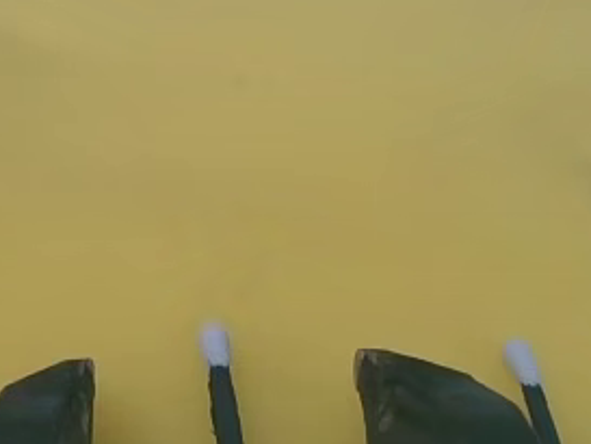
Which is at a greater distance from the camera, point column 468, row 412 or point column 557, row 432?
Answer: point column 557, row 432
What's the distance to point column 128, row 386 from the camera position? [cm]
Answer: 10.5
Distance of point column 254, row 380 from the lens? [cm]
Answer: 10.9
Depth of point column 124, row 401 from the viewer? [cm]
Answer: 10.3
